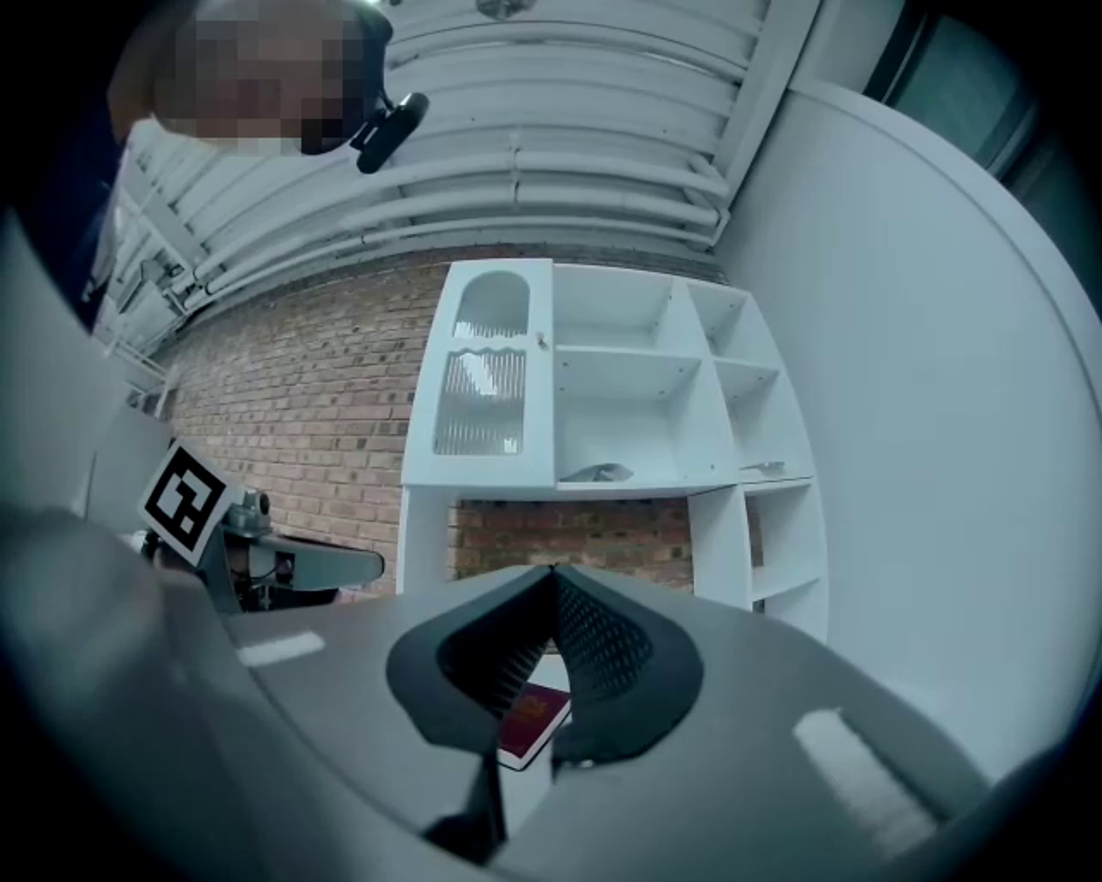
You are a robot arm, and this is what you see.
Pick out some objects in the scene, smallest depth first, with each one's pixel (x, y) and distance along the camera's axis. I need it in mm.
- white cabinet: [539, 379]; 541 mm
- gray object: [601, 472]; 592 mm

